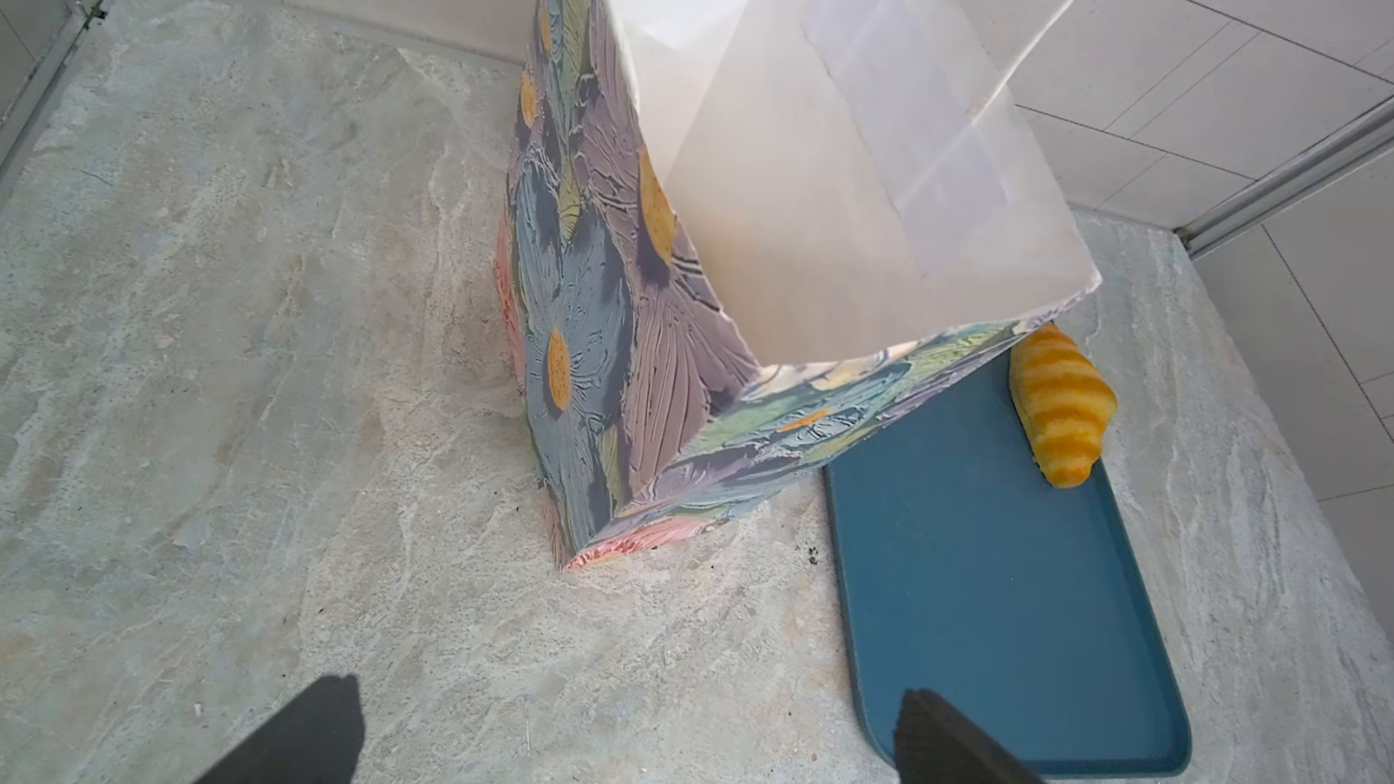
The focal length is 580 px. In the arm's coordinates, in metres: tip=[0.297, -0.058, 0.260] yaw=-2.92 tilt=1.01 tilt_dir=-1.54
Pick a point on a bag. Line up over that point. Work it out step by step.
Bag: pixel (708, 62)
Where the gripper would land: (489, 719)
Error right in the image ≈ 0.070 m
Error up in the image ≈ 0.294 m
Image right, in the arm's axes = (cos(yaw), sin(yaw)) = (cos(-2.92), sin(-2.92)) = (-0.976, -0.220)
Image up, in the arm's axes = (-sin(yaw), cos(yaw)) = (0.220, -0.976)
Move = error right * image right + error up * image up = 0.070 * (-0.976, -0.220) + 0.294 * (0.220, -0.976) = (-0.004, -0.302) m
New position = tip + move = (0.297, -0.058) + (-0.004, -0.302) = (0.293, -0.360) m
Length of the move = sqrt((-0.004)^2 + (-0.302)^2) = 0.302 m
Lined up already (within 0.02 m)? 0.302 >= 0.02, so no
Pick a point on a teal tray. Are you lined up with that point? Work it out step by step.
Teal tray: pixel (991, 589)
Where the gripper would land: (489, 719)
Error right in the image ≈ 0.350 m
Error up in the image ≈ 0.074 m
Image right, in the arm's axes = (cos(yaw), sin(yaw)) = (cos(-2.92), sin(-2.92)) = (-0.976, -0.220)
Image up, in the arm's axes = (-sin(yaw), cos(yaw)) = (0.220, -0.976)
Move = error right * image right + error up * image up = 0.350 * (-0.976, -0.220) + 0.074 * (0.220, -0.976) = (-0.325, -0.149) m
New position = tip + move = (0.297, -0.058) + (-0.325, -0.149) = (-0.028, -0.207) m
Length of the move = sqrt((-0.325)^2 + (-0.149)^2) = 0.358 m
Lined up (within 0.02 m)? 0.358 >= 0.02, so no
